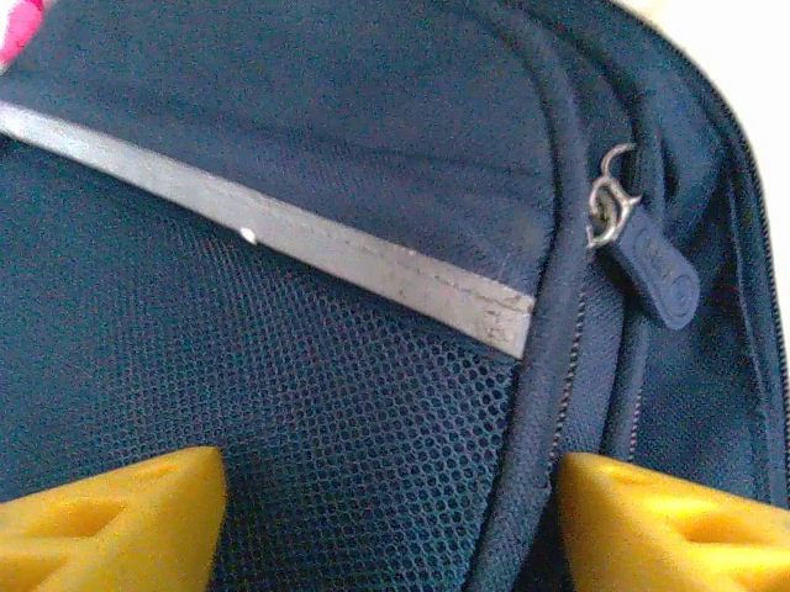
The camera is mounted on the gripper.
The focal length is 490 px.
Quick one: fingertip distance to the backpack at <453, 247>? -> approx. 46 mm
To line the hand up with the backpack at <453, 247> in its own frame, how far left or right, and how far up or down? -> right: 11 mm and up: 42 mm
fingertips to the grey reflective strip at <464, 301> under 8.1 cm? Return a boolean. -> true
